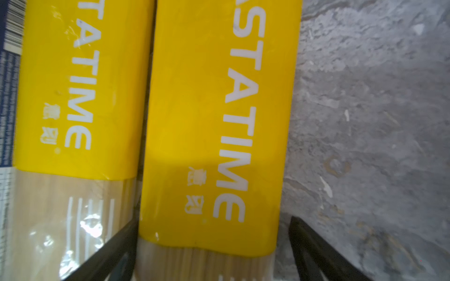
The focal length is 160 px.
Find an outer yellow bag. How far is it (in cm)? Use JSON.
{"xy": [214, 122], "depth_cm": 7.7}
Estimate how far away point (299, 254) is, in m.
0.09
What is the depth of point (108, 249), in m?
0.07
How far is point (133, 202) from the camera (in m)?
0.10
